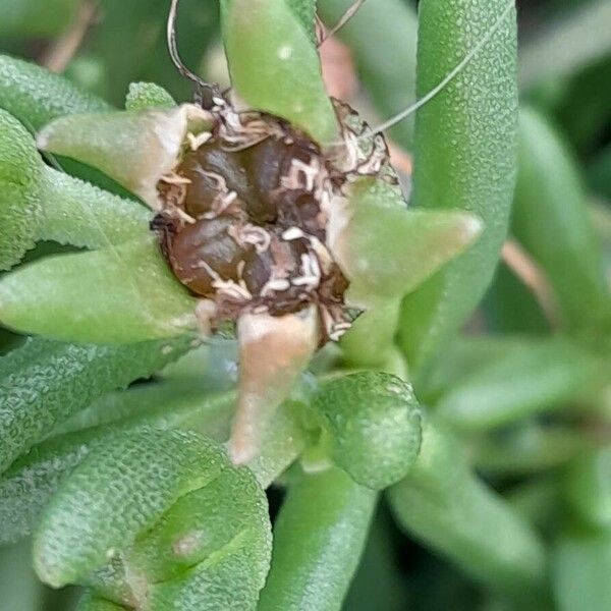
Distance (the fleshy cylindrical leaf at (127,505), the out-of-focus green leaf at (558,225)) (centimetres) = 4.9
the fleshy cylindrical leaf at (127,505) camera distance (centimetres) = 7.0
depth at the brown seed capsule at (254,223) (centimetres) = 7.2
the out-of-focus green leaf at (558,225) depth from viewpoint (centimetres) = 11.2
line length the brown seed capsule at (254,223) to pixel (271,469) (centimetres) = 1.4
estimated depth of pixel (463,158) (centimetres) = 8.6
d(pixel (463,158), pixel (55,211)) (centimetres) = 2.1
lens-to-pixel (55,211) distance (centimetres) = 7.5
